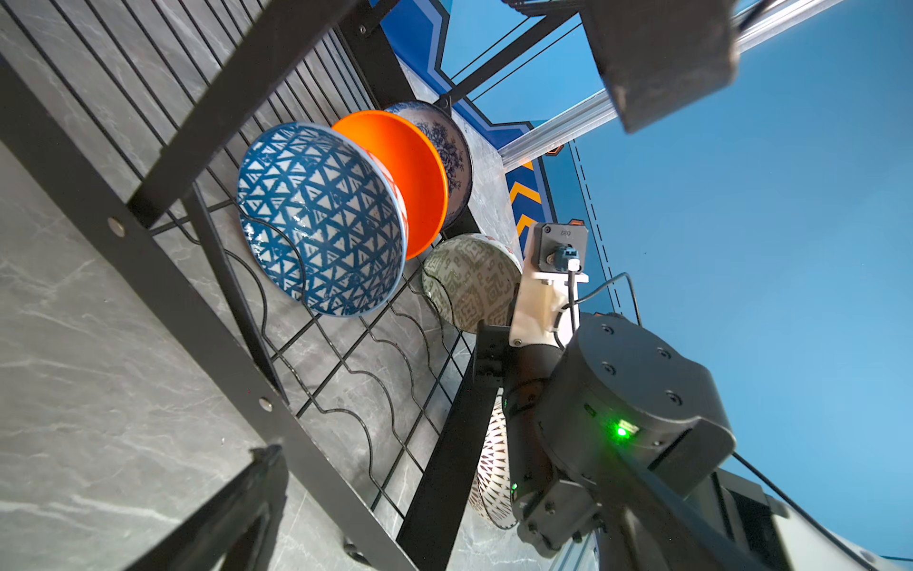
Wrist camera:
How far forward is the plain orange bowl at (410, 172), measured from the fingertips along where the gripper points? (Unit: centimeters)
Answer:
about 20.2 cm
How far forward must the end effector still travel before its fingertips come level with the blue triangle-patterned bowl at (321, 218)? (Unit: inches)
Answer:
about 5.8 in
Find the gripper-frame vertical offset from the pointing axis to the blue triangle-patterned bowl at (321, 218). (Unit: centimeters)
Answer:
2.7 cm up
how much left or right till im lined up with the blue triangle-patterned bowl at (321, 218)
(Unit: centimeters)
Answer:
8.0 cm to the left
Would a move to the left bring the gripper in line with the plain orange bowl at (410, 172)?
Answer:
yes
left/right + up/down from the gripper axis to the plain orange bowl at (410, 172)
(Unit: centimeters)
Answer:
2.4 cm to the left; 4.5 cm up
